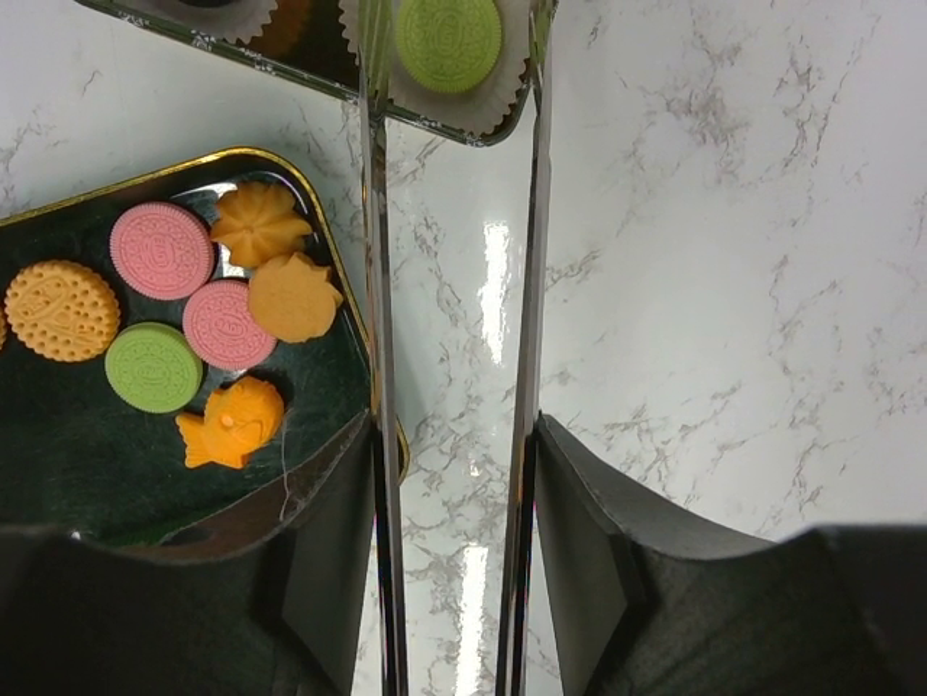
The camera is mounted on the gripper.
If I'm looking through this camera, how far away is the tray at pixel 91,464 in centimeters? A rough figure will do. 30
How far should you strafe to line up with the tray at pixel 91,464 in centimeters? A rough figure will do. 19 left
